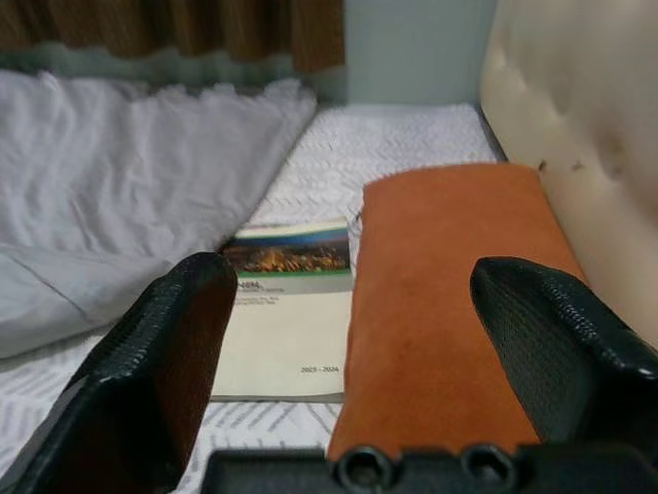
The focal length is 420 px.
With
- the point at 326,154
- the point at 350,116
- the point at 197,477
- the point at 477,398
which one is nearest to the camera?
the point at 477,398

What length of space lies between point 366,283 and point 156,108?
775mm

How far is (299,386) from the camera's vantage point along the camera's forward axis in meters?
0.413

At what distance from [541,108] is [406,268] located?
1.193 feet

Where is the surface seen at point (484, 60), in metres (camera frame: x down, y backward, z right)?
(-0.400, -0.914, 0.339)

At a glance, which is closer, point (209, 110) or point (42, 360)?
point (42, 360)

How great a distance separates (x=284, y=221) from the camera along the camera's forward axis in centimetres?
64.7

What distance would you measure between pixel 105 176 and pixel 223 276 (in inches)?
29.16

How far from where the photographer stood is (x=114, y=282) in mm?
455

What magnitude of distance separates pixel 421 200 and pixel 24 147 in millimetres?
785

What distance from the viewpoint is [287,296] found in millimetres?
512

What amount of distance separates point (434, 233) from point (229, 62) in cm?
82.7

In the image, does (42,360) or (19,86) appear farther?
(19,86)

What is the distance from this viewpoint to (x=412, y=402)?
29.8 centimetres

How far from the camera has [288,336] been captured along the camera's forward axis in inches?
18.24

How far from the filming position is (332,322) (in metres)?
0.477

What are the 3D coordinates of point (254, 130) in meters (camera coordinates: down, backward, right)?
(-0.235, -0.870, -0.158)

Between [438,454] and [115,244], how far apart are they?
1.966 ft

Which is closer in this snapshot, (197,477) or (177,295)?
(177,295)

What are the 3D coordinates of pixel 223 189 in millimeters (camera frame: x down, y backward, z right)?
(-87, -687, -175)

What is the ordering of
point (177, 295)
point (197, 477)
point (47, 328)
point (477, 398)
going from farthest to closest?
point (47, 328) > point (197, 477) > point (477, 398) > point (177, 295)

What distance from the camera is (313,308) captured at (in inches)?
19.51

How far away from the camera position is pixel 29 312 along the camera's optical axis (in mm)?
424
